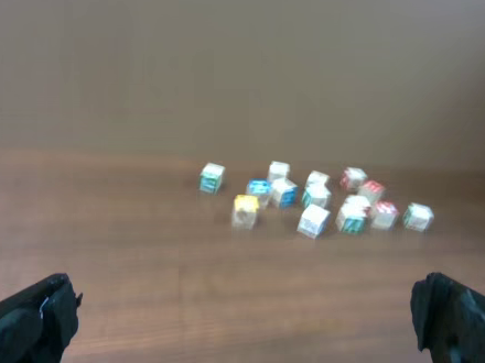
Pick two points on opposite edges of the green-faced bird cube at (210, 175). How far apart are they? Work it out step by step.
Actual span ~ 4.6 cm
Edge pixels: (207, 191), (214, 163)
Span in pixels = sqrt((214 - 207)**2 + (191 - 163)**2) = 29 px
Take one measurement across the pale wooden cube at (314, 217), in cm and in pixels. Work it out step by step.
Actual span ~ 4.5 cm
Edge pixels: (307, 236), (318, 207)
Span in pixels = sqrt((318 - 307)**2 + (236 - 207)**2) = 31 px
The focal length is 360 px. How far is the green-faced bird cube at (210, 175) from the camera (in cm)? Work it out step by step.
Depth = focal length * actual span / span in pixels = 360 * 4.6 / 29 = 57.1 cm
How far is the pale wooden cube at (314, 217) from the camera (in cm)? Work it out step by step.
Depth = focal length * actual span / span in pixels = 360 * 4.5 / 31 = 52.3 cm
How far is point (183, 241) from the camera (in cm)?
45.9
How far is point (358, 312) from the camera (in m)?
0.41
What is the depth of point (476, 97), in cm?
77.6
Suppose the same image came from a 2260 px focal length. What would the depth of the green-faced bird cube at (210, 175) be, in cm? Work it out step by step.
Depth = focal length * actual span / span in pixels = 2260 * 4.6 / 29 = 358.5 cm
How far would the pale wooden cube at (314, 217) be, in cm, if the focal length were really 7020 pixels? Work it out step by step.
Depth = focal length * actual span / span in pixels = 7020 * 4.5 / 31 = 1019.0 cm
